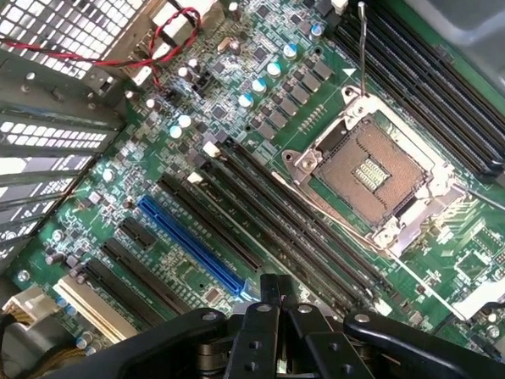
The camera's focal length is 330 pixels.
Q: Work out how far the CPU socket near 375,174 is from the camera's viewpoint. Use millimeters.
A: Around 218 millimetres
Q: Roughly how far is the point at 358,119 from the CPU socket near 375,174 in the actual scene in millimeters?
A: Around 37 millimetres
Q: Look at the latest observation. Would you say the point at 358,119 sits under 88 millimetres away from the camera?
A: No
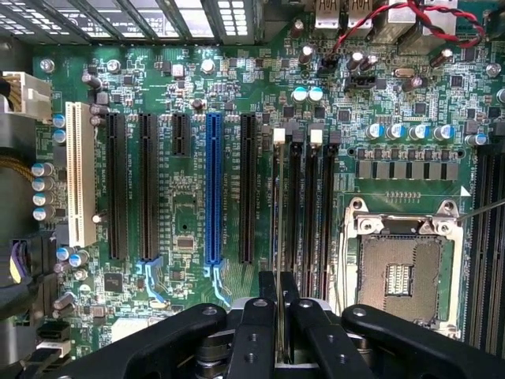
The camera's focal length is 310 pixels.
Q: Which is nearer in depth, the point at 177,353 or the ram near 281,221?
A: The point at 177,353
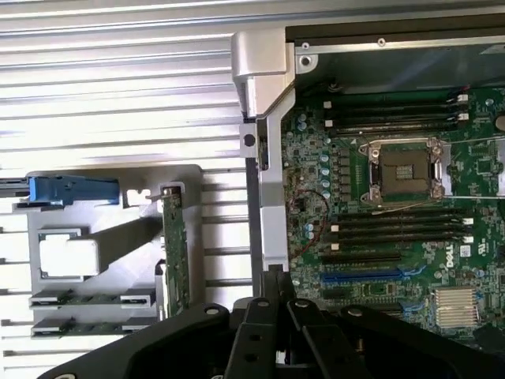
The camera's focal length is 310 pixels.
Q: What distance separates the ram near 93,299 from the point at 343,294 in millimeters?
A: Around 298 millimetres
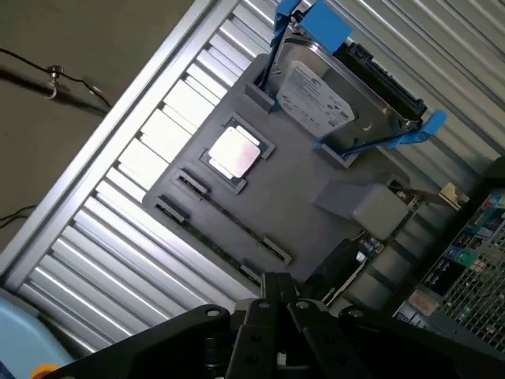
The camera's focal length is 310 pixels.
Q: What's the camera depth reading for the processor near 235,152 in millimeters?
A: Around 316 millimetres
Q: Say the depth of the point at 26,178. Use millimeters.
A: Around 1153 millimetres
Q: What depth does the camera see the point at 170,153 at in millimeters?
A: Around 335 millimetres
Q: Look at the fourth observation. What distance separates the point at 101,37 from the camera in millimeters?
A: Around 1125 millimetres
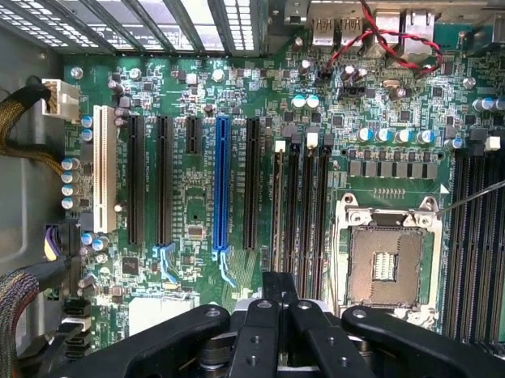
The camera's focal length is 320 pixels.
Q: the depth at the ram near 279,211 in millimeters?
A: Around 223 millimetres
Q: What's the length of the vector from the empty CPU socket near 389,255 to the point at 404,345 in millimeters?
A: Around 146 millimetres
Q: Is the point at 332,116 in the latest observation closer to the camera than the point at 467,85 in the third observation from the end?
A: Yes
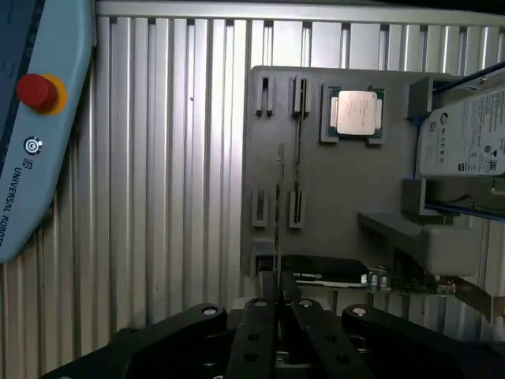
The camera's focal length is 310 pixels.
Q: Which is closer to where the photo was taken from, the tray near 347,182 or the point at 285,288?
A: The point at 285,288
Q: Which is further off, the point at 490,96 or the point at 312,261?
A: The point at 312,261
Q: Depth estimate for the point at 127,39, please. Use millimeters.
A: Around 318 millimetres
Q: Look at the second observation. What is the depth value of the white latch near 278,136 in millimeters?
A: Around 174 millimetres
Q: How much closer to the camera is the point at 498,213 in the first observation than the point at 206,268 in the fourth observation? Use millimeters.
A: 128 millimetres
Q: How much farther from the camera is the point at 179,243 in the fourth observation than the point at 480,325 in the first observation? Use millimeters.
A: 120 millimetres
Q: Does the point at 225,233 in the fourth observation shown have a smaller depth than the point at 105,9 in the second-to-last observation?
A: No
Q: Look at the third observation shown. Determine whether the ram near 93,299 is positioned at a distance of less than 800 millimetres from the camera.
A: Yes
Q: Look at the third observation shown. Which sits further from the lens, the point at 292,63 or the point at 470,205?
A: The point at 470,205
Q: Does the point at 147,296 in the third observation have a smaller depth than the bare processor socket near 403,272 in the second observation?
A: No
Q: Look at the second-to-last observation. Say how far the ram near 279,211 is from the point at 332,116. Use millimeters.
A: Around 74 millimetres
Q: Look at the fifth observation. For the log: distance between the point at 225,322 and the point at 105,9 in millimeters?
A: Around 161 millimetres
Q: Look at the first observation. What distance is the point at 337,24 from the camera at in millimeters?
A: Around 193 millimetres
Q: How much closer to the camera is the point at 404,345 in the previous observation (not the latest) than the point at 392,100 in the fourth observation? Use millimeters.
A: 97 millimetres
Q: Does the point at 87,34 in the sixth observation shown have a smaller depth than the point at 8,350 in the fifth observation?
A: No
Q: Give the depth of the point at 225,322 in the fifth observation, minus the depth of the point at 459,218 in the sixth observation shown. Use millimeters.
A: -226 millimetres
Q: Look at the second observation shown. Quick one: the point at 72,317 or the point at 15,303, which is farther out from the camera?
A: The point at 72,317
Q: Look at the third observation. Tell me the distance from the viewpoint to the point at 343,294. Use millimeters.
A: Around 359 millimetres
